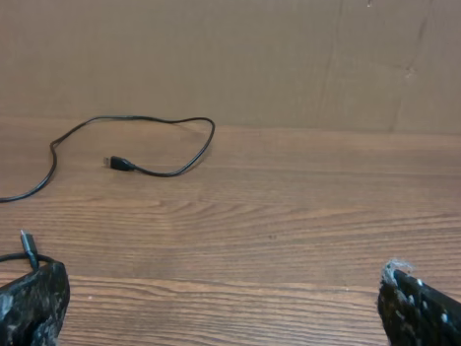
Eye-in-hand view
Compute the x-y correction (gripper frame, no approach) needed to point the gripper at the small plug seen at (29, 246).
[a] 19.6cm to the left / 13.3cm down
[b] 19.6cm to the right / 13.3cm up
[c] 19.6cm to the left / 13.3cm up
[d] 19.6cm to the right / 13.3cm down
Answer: a
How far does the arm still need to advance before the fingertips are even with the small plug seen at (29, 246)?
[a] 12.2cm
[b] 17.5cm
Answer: b
